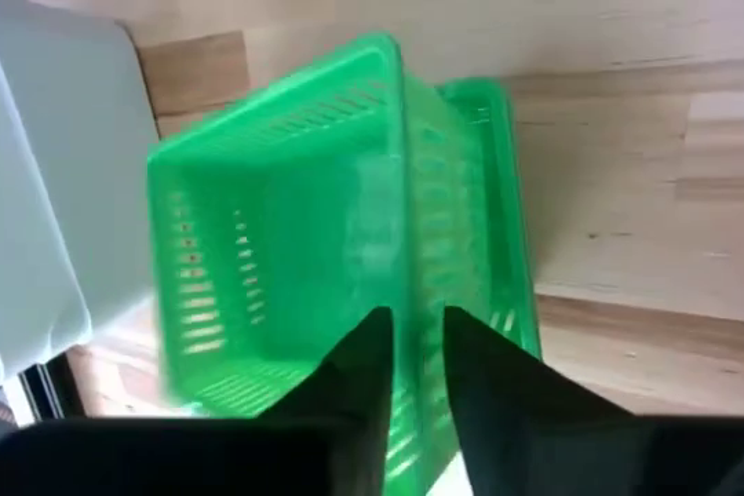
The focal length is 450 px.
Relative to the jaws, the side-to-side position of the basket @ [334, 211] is 3.5cm to the left.
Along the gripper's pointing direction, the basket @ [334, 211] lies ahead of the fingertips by 12.2cm.
